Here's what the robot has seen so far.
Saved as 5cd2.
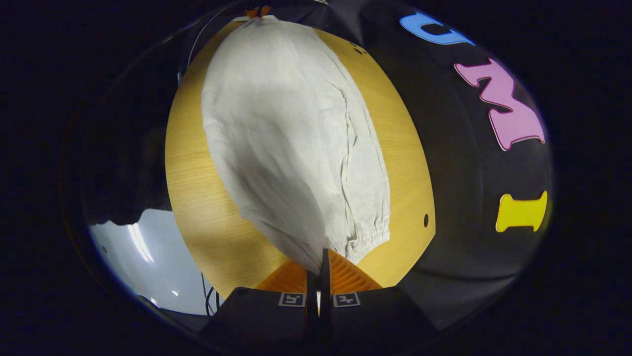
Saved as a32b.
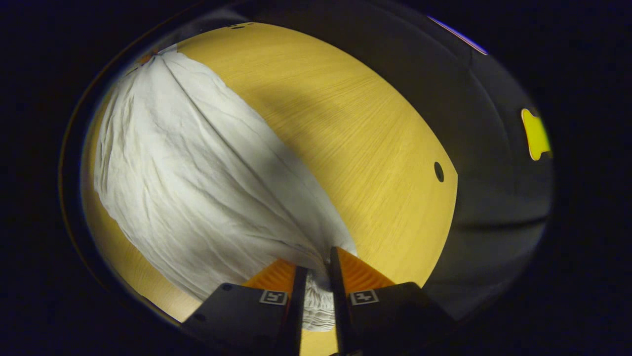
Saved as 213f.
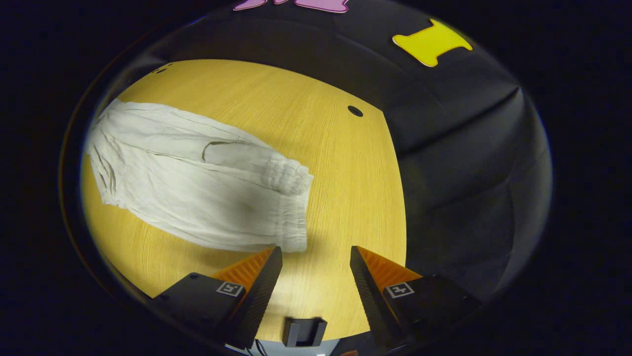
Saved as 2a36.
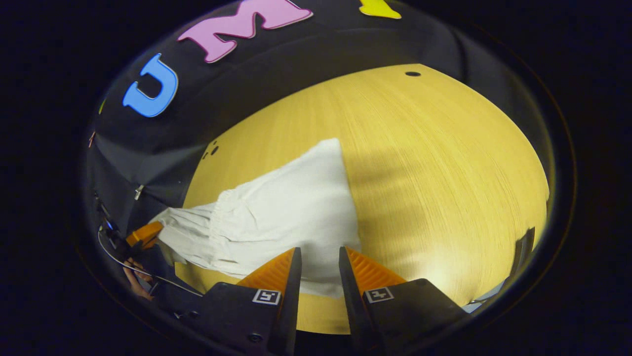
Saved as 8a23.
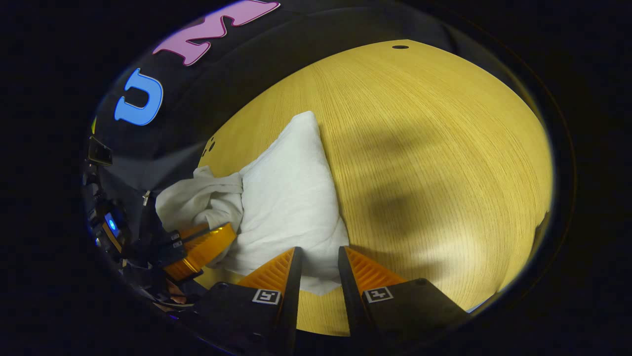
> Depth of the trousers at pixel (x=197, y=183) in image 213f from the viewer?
approx. 15.5 centimeters
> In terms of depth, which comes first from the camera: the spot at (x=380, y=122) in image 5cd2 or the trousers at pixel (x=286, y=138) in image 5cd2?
the trousers at pixel (x=286, y=138) in image 5cd2
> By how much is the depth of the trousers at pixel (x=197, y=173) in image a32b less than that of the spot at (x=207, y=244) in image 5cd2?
2.1 centimeters
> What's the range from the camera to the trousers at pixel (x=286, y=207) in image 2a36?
approx. 24.0 centimeters
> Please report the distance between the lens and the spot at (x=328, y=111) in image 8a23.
approx. 25.0 centimeters
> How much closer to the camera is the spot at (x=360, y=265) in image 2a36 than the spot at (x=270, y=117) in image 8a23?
25.3 centimeters
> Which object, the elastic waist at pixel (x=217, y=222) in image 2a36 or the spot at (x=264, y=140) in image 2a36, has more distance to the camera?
the spot at (x=264, y=140) in image 2a36
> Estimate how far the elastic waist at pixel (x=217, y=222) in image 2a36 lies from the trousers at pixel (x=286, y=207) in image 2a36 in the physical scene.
approx. 19.1 centimeters
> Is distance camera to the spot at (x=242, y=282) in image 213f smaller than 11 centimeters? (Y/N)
Y
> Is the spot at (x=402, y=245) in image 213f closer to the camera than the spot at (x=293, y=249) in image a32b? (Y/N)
N
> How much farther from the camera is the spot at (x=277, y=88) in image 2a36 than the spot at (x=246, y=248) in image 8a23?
26.5 centimeters
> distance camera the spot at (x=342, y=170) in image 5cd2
approx. 24.2 centimeters
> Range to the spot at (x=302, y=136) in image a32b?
approx. 16.3 centimeters
